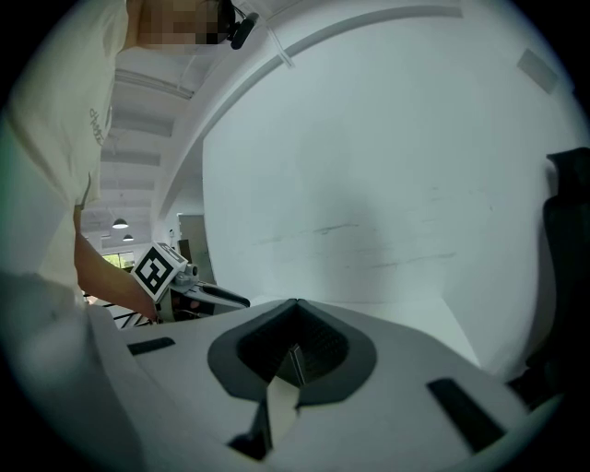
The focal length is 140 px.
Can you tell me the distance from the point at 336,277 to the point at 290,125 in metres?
0.668

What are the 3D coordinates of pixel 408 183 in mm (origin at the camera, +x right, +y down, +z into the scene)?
(339, -152, 339)

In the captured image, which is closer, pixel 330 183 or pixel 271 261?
pixel 330 183

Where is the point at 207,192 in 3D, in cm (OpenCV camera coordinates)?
(-68.6, -33.0, 95.6)

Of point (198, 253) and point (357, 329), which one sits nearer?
point (357, 329)

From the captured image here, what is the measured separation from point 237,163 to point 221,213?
337 mm

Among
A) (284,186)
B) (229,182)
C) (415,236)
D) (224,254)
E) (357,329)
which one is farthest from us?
(224,254)

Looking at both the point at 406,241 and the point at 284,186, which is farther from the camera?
the point at 284,186

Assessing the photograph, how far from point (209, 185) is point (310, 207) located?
2.848 feet

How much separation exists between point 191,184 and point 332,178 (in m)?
4.401

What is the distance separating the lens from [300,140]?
0.515 meters

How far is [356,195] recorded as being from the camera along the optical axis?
16.90 inches

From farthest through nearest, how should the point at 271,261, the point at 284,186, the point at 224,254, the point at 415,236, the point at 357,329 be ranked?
the point at 224,254 → the point at 271,261 → the point at 284,186 → the point at 415,236 → the point at 357,329

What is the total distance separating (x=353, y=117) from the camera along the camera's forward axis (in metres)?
0.395

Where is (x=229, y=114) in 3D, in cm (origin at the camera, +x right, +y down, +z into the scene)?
(-49.4, -88.5, 78.2)

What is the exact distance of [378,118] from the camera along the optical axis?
1.154 ft

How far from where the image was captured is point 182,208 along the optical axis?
318.4 centimetres

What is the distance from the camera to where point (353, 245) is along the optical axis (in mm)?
448

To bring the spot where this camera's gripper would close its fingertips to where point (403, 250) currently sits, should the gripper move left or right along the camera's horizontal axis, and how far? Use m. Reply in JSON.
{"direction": "right", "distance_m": 0.334}

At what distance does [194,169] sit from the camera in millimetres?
1394

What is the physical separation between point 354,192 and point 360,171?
2.94 inches

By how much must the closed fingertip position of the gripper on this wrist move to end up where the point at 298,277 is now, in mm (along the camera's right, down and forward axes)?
(16, 128, 471)

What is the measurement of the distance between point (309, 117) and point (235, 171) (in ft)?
1.662

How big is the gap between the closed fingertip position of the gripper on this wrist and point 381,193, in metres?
0.431

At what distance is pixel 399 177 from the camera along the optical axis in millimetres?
351

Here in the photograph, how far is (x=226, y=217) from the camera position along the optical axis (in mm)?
827

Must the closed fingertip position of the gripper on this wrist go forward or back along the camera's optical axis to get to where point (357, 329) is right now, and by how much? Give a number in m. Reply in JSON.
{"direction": "back", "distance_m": 0.039}
